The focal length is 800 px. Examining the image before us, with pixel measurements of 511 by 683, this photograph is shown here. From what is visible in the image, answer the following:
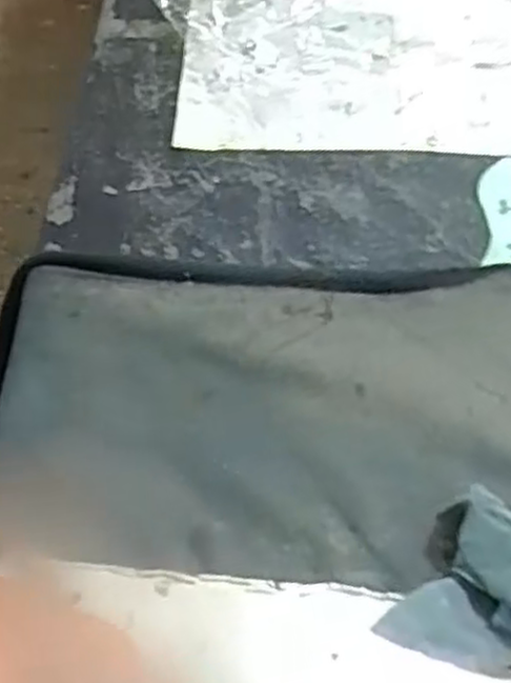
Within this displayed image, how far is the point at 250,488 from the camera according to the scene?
33.2cm

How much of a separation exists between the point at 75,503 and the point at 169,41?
0.321 metres

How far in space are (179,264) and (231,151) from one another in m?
0.091

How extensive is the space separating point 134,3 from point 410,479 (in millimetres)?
387

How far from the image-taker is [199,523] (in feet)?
1.056

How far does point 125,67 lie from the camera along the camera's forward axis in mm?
496

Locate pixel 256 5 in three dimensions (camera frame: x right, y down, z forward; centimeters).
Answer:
(0.0, -22.7, 53.6)

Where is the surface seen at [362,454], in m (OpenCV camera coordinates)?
(0.044, 0.047, 0.339)

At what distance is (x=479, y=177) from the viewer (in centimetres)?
44.5

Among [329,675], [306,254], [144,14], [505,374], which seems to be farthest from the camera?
[144,14]

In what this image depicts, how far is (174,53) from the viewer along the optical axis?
50.9 centimetres

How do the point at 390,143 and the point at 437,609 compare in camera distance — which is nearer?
the point at 437,609

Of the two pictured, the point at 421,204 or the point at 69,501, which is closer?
the point at 69,501

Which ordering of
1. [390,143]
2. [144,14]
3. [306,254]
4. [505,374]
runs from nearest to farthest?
[505,374], [306,254], [390,143], [144,14]

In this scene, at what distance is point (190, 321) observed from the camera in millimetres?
375

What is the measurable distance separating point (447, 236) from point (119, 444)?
199 millimetres

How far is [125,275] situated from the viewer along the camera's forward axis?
394 mm

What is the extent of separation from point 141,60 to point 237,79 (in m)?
0.068

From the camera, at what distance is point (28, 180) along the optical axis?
57.11 inches

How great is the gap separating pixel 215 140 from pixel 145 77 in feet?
0.250

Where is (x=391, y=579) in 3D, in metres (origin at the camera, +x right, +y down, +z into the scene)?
(0.052, 0.091, 0.313)

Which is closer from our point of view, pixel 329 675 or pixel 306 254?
pixel 329 675

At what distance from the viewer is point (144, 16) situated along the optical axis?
0.533m
